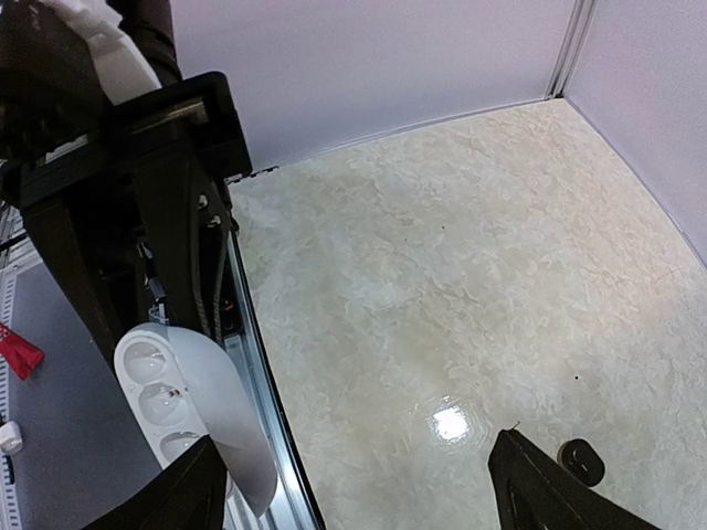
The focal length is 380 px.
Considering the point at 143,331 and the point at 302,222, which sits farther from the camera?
the point at 302,222

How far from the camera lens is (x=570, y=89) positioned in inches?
26.59

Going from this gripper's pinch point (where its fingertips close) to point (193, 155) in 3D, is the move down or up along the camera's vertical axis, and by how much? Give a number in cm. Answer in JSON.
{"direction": "up", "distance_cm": 8.7}

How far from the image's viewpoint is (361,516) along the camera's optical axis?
344 millimetres

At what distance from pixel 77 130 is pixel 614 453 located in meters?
0.547

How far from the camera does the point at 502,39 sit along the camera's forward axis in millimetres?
564

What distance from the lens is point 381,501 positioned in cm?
35.0

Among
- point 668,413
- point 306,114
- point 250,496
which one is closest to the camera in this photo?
point 250,496

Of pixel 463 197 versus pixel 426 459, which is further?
pixel 463 197

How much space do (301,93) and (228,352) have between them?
39.5 centimetres

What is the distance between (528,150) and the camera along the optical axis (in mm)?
591

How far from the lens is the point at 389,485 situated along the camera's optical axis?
0.360 metres

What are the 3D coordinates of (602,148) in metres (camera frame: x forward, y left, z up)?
(0.594, -0.476, 0.221)

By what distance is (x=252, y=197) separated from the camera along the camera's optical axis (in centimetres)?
56.4

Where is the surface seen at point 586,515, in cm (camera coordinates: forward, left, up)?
(5.0, -4.3, -4.7)

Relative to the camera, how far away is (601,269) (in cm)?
47.2

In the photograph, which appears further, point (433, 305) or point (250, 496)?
point (433, 305)

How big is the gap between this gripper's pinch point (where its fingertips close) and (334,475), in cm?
32.9

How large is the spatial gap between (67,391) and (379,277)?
18.98 inches

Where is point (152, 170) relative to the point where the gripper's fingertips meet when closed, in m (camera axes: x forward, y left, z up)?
(0.011, 0.064, 0.082)

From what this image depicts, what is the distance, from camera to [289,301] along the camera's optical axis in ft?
1.553

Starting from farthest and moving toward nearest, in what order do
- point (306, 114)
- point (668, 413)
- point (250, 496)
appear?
point (306, 114) → point (668, 413) → point (250, 496)

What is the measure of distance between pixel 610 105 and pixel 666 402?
556 millimetres

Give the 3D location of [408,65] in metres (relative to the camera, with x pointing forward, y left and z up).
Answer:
(0.561, -0.088, 0.327)

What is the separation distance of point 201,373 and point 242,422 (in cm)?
1.7

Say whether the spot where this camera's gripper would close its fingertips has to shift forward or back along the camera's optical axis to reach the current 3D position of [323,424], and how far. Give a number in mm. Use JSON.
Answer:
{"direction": "forward", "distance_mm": 304}

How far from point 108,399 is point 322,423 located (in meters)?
0.294
